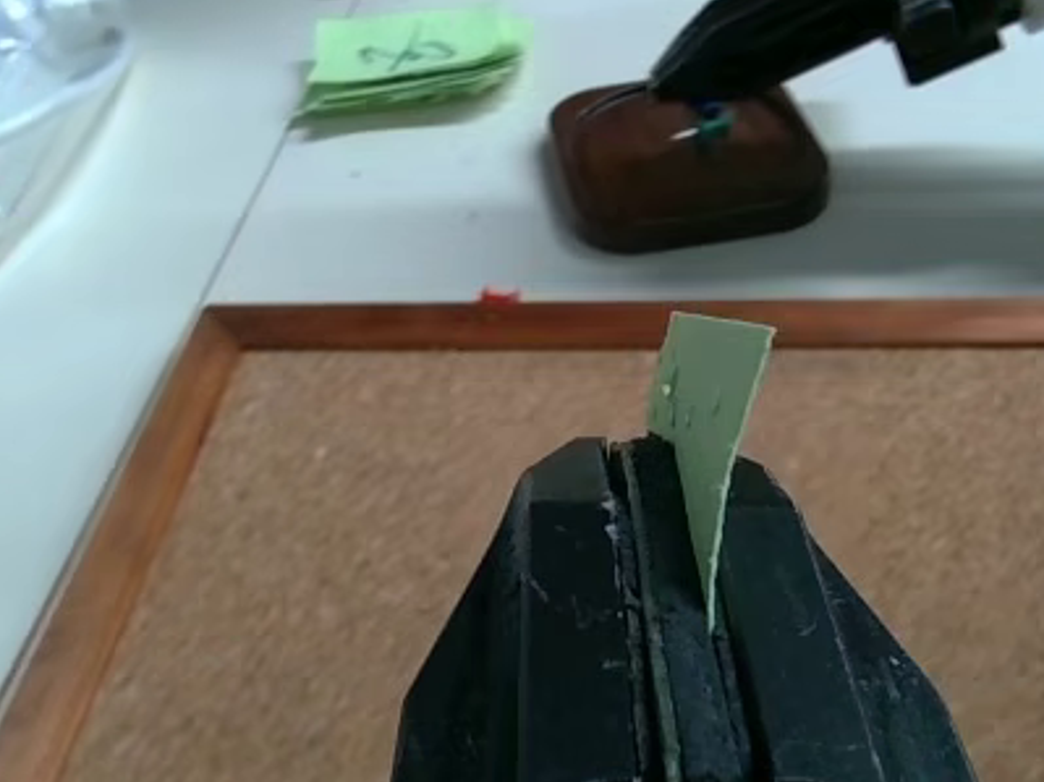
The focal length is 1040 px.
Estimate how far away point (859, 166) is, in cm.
35.5
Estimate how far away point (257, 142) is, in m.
0.414
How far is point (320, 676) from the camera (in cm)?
22.7
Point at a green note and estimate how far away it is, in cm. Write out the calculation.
Pixel: (433, 56)
Edge pixels: (311, 68), (522, 49)
Apparent span = √((522 - 311)² + (68 - 49)²) = 212 px
True span ≈ 8.8 cm
Distance = focal length · true span / apparent span = 1040 · 8.8 / 212 = 43.2 cm
